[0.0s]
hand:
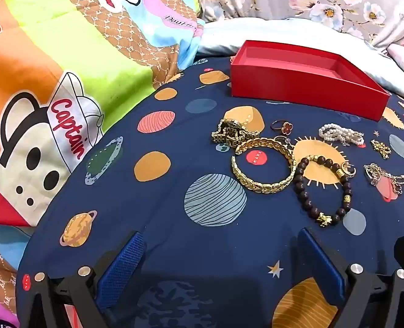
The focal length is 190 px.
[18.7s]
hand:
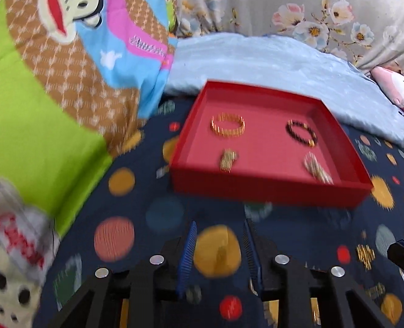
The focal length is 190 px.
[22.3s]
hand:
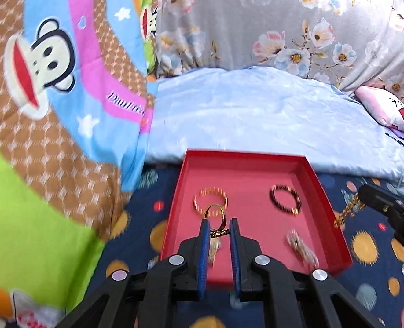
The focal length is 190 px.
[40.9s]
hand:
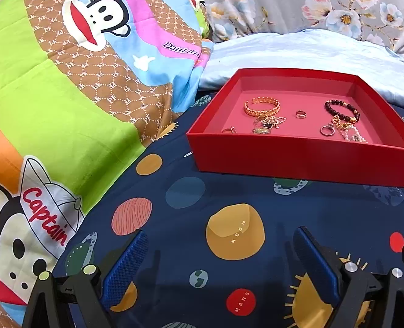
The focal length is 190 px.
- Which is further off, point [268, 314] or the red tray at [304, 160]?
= red tray at [304, 160]
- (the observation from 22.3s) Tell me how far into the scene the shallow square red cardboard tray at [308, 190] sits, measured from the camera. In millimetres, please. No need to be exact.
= 312
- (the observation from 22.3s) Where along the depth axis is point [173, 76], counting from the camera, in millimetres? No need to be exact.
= 1053
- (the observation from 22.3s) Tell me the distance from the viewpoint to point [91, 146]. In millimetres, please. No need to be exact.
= 333
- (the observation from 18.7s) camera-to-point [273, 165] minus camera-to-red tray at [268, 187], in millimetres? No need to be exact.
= 68
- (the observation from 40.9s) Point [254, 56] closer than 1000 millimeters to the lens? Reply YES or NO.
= YES
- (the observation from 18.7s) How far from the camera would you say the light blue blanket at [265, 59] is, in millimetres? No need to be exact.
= 574
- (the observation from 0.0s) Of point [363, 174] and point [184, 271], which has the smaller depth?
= point [184, 271]
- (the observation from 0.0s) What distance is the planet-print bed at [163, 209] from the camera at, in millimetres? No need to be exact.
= 140
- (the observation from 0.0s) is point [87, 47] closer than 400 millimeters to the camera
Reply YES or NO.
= YES
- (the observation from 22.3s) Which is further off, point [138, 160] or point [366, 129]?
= point [366, 129]
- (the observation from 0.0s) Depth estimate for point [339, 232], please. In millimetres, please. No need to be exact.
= 105
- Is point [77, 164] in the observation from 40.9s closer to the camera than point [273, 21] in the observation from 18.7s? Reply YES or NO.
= YES
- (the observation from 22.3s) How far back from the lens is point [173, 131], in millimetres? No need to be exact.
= 439
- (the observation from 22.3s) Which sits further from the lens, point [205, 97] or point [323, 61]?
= point [323, 61]
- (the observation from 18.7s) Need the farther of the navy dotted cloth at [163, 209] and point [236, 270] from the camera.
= navy dotted cloth at [163, 209]
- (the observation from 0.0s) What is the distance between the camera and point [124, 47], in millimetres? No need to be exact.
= 289
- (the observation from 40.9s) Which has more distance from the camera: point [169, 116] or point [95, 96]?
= point [169, 116]
